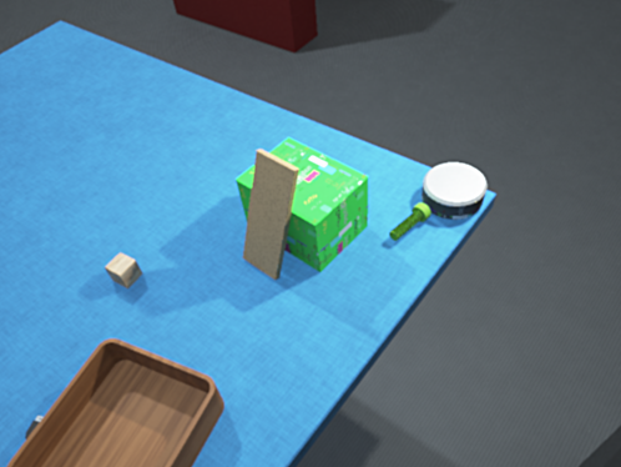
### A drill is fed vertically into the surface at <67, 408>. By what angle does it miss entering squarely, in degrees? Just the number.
90

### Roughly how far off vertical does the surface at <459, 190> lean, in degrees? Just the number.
90

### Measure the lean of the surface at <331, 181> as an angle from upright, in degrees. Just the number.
90

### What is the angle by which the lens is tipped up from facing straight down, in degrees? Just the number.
42

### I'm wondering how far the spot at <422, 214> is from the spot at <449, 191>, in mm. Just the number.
47

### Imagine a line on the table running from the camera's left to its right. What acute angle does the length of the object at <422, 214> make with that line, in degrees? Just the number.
44

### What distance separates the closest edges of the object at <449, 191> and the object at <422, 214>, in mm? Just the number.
8

